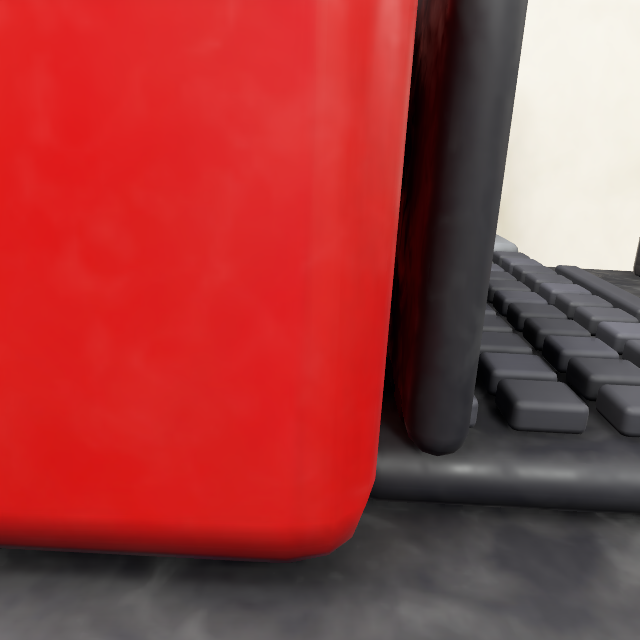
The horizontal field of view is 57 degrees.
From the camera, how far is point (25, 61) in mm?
194

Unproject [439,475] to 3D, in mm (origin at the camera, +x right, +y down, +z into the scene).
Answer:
(64, 84, 318)

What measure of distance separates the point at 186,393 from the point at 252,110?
107 mm

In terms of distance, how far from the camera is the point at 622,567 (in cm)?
29.1

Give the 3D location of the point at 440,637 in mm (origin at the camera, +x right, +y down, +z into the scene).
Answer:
(50, 131, 243)

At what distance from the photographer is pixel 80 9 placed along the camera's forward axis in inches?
7.45

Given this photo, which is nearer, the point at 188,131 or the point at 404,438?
the point at 188,131

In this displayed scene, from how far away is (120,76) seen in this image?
0.639 feet

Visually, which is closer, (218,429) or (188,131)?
(188,131)

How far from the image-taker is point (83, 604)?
250 millimetres

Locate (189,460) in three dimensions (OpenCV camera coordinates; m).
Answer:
(-0.052, 0.056, 0.236)

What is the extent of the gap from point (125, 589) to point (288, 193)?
188 mm

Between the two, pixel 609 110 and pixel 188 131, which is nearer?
pixel 188 131

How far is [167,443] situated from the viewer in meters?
0.234

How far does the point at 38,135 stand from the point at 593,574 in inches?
12.06

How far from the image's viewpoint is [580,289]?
637mm

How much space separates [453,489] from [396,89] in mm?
209

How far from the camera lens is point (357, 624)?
24.8 centimetres

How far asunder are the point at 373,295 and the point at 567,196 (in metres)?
2.058

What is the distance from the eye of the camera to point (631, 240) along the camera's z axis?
2.100m

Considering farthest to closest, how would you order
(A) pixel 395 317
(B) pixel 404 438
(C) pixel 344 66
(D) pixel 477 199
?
(A) pixel 395 317, (B) pixel 404 438, (D) pixel 477 199, (C) pixel 344 66

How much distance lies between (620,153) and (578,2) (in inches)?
19.95

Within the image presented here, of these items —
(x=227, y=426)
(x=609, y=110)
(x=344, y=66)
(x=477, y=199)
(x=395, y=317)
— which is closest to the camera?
(x=344, y=66)
